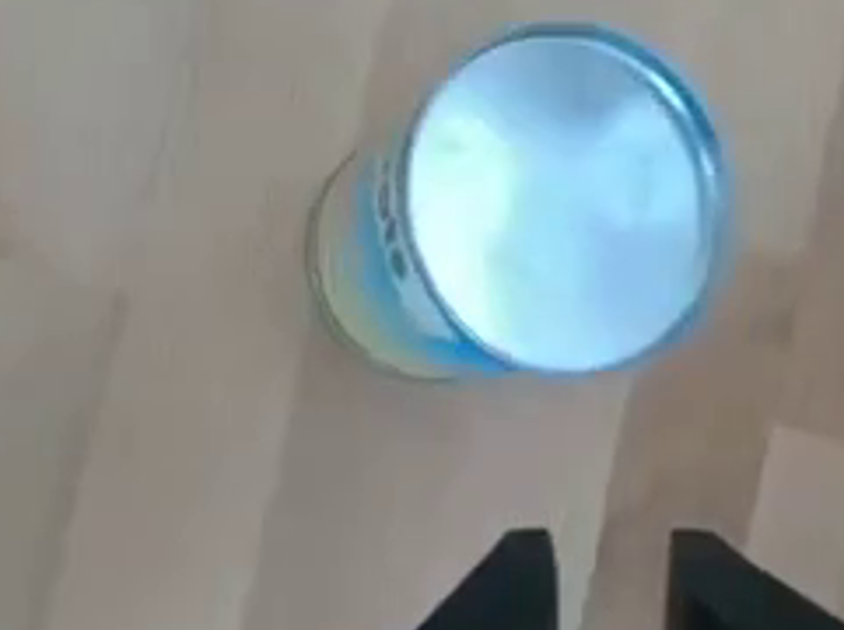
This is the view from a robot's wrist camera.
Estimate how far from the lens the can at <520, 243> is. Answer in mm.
Roughly 212 millimetres.
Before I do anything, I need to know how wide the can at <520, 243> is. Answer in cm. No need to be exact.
Maybe 6 centimetres.
